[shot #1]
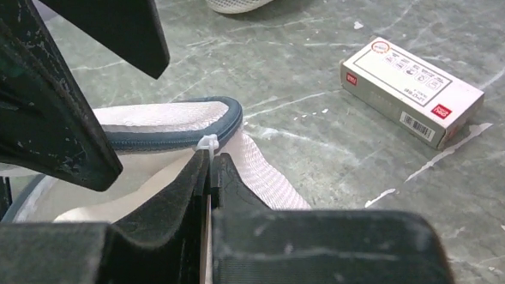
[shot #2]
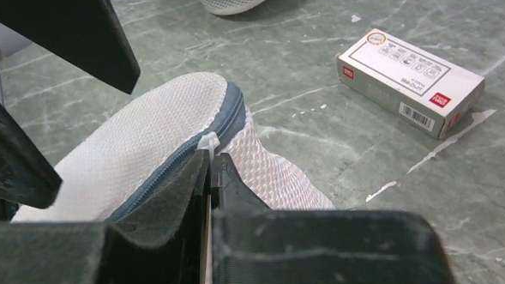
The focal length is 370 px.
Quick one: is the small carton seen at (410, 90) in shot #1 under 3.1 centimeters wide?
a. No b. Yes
a
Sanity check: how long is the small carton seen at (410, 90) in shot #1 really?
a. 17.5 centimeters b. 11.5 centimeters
b
